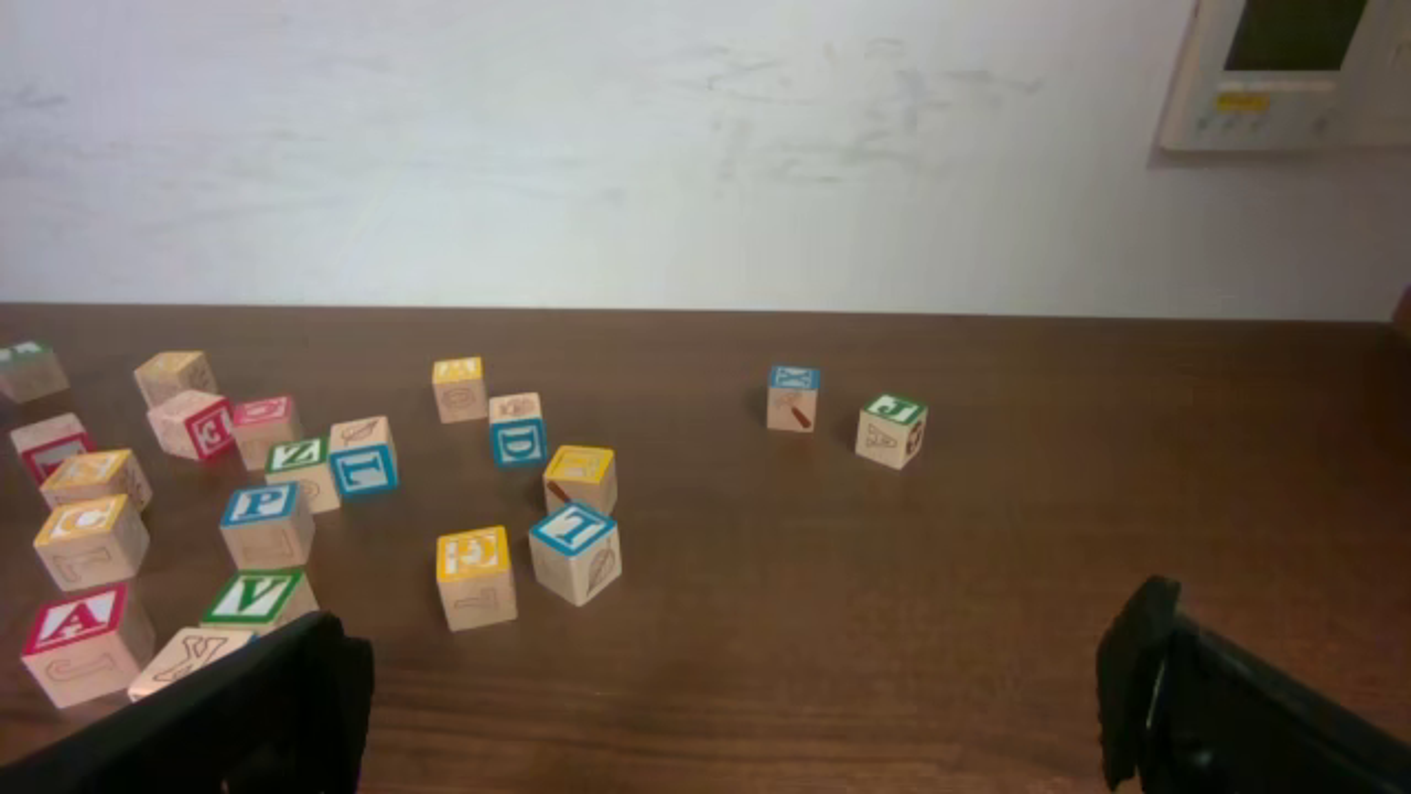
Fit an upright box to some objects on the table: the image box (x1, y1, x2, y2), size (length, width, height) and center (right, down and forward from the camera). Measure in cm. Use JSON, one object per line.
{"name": "wooden alphabet block", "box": [437, 527, 518, 631], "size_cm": [3.1, 2.9, 3.2], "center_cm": [-10.3, 8.3, 32.5]}
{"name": "wooden alphabet block", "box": [529, 503, 622, 607], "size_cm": [3.1, 3.0, 3.2], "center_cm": [-6.1, 7.7, 33.8]}

